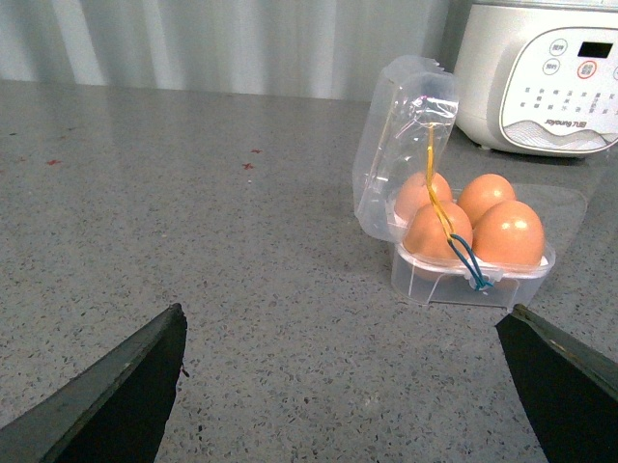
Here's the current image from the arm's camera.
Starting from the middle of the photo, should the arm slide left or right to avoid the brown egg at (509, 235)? left
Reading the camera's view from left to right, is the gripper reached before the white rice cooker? yes
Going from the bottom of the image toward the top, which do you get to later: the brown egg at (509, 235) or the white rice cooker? the white rice cooker
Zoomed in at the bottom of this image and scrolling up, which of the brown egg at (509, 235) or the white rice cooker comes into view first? the brown egg
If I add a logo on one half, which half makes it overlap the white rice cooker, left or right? right
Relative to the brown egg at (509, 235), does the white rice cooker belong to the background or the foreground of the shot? the background
